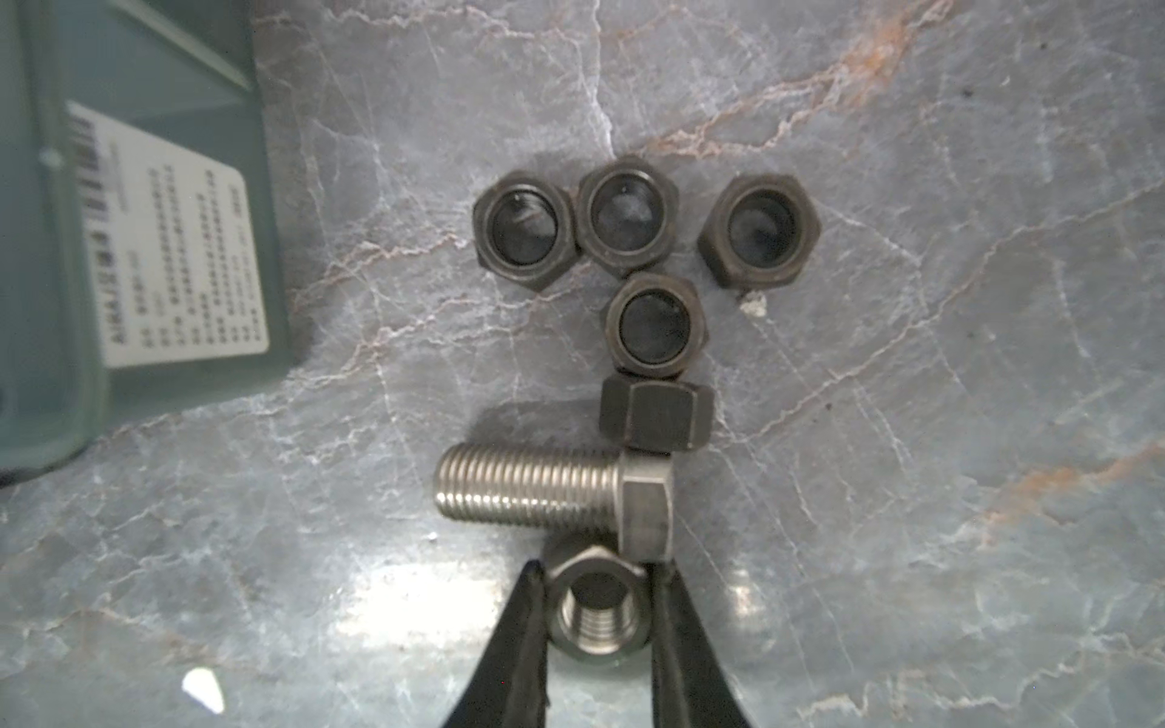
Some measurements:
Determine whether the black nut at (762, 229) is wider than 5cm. No.
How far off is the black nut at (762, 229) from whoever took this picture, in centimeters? 9.2cm.
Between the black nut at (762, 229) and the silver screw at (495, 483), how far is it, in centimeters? 7.7cm.
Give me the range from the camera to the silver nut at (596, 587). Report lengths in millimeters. 93mm.
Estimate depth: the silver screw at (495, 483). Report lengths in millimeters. 85mm.
